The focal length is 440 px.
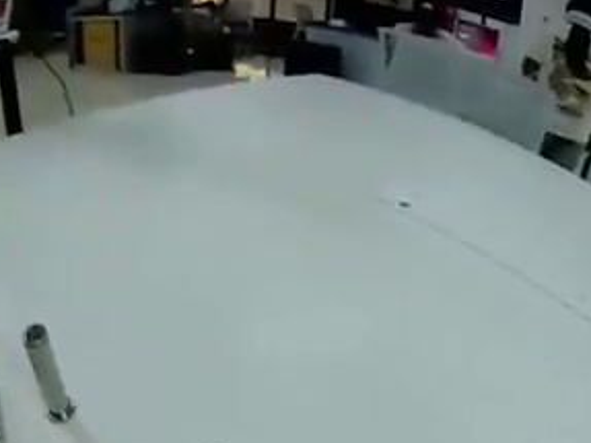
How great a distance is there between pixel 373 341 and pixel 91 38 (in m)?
5.34

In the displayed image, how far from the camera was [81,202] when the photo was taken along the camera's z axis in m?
0.37

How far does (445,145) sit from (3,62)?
0.82m

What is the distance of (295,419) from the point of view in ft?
0.68

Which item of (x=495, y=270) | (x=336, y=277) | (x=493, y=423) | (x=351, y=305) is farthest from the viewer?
(x=495, y=270)

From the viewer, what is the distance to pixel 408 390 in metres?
0.24

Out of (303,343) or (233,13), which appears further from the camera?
(233,13)

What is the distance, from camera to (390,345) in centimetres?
27.2

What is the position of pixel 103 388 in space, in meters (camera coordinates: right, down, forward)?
(-0.099, 0.086, 0.200)

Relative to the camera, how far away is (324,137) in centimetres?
64.1

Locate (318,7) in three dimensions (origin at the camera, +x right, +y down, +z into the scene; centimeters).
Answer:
(40.8, -255.7, 480.0)

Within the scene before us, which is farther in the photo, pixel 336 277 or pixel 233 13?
pixel 233 13

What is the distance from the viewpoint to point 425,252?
1.278 ft

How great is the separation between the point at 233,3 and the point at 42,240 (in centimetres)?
564.5

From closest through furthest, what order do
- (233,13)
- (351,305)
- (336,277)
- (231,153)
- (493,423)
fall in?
(493,423) → (351,305) → (336,277) → (231,153) → (233,13)

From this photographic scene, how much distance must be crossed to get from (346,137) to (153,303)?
470 mm

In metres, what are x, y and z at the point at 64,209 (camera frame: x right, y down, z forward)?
(-0.208, -0.018, 0.362)

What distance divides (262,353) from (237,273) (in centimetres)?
8.0

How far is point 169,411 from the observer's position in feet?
0.65

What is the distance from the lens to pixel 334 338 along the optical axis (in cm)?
26.8

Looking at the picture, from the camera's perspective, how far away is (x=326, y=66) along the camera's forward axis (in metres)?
4.45

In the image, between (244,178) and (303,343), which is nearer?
(303,343)

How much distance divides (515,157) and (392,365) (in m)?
0.74
